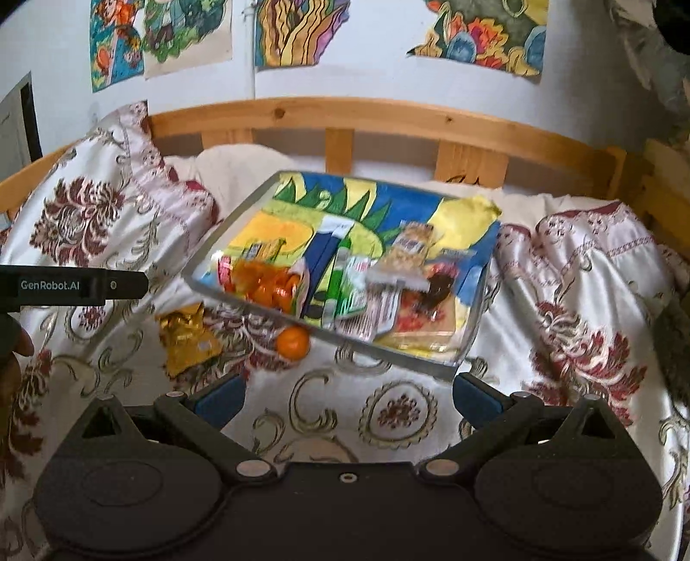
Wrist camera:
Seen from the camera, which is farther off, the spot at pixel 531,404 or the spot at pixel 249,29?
The spot at pixel 249,29
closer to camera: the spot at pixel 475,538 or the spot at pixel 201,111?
The spot at pixel 475,538
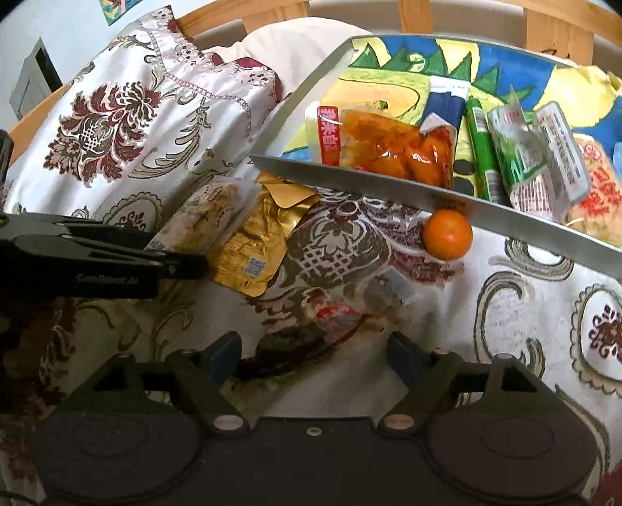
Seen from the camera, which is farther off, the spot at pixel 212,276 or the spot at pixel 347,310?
The spot at pixel 212,276
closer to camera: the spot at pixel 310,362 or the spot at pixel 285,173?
The spot at pixel 310,362
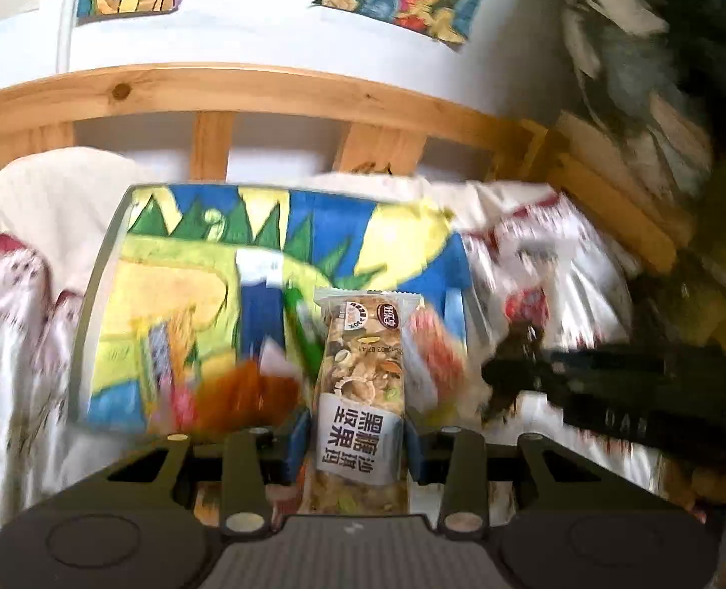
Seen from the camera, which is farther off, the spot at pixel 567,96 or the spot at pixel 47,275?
The spot at pixel 567,96
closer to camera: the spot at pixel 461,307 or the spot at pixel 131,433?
The spot at pixel 131,433
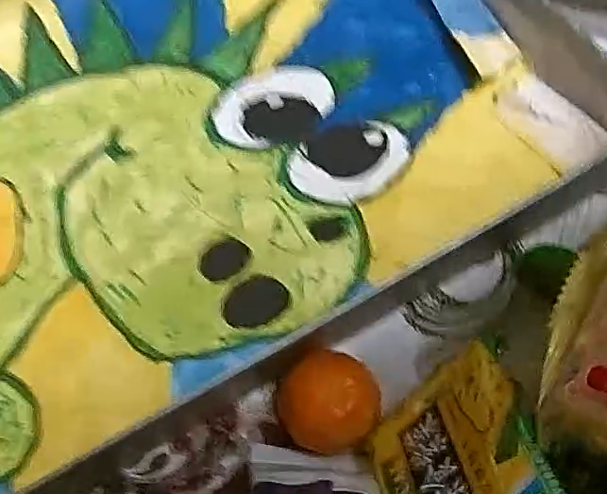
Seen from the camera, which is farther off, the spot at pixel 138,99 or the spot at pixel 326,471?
The spot at pixel 138,99
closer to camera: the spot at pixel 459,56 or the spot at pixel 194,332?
The spot at pixel 194,332
